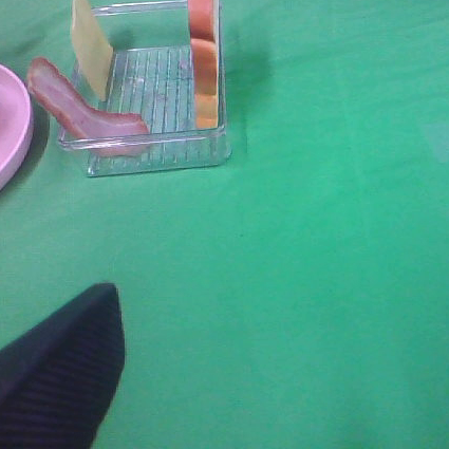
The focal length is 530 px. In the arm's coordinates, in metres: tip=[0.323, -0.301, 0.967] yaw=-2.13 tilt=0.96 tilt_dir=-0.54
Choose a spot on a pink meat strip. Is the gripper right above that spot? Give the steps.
Pink meat strip: pixel (53, 90)
Where the gripper would land: below the image
Error right in the image ≈ -0.187 m
Error up in the image ≈ 0.250 m
Image right, in the arm's axes = (cos(yaw), sin(yaw)) = (cos(-2.13), sin(-2.13)) = (-0.531, -0.848)
Image up, in the arm's axes = (-sin(yaw), cos(yaw)) = (0.848, -0.531)
Move = error right × image right + error up × image up = -0.187 × (-0.531, -0.848) + 0.250 × (0.848, -0.531) = (0.311, 0.026) m
Target = tip + move = (0.323, -0.301) + (0.311, 0.026) = (0.634, -0.275) m
Length of the move = √(0.311² + 0.026²) = 0.312 m
Lined up (within 0.02 m)? 0.312 ≥ 0.02, so no
